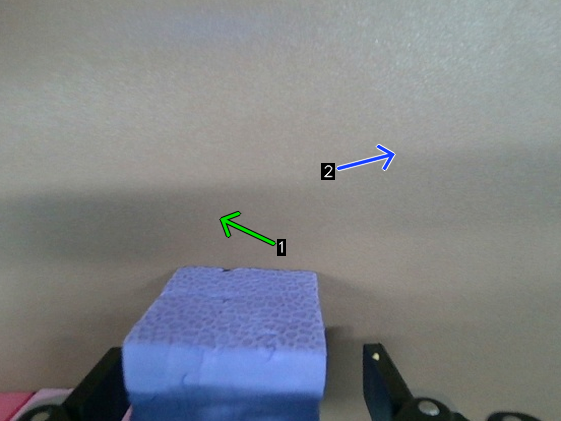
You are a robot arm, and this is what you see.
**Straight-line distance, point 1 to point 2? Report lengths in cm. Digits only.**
7.1

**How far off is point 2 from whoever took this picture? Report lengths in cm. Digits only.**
14.9

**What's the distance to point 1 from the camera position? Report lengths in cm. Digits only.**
15.6

